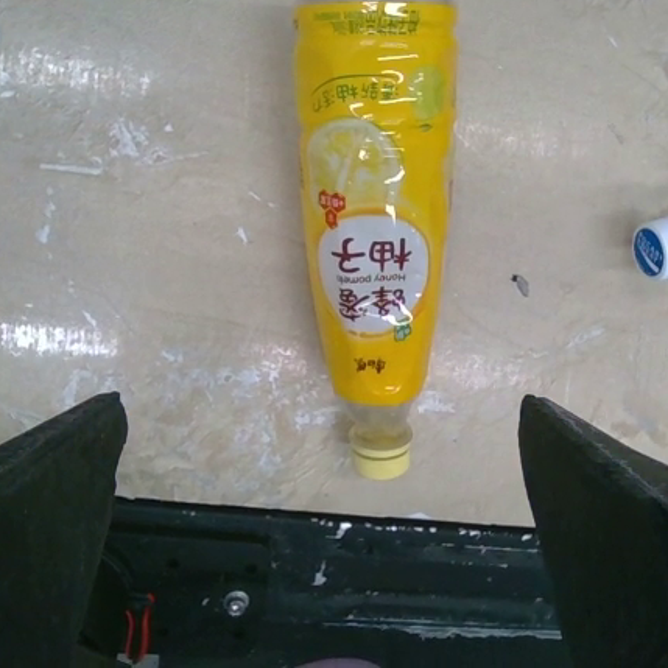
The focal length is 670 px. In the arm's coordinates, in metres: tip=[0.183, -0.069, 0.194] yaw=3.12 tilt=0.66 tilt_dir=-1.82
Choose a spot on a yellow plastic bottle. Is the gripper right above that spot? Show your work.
Yellow plastic bottle: at (377, 44)
Where the gripper would land: (270, 275)
Gap right in the picture ≈ 0.036 m
Gap up in the picture ≈ 0.097 m
Picture right, in the arm's axes = (cos(yaw), sin(yaw)) = (cos(3.12), sin(3.12)) = (-1.000, 0.022)
Picture up, in the arm's axes = (-sin(yaw), cos(yaw)) = (-0.022, -1.000)
Move = gap right × picture right + gap up × picture up = 0.036 × (-1.000, 0.022) + 0.097 × (-0.022, -1.000) = (-0.038, -0.096) m
New position = tip + move = (0.183, -0.069) + (-0.038, -0.096) = (0.145, -0.165) m
Distance to move = √((-0.038)² + (-0.096)²) = 0.103 m
Lined up (within 0.02 m)? 0.103 ≥ 0.02, so no
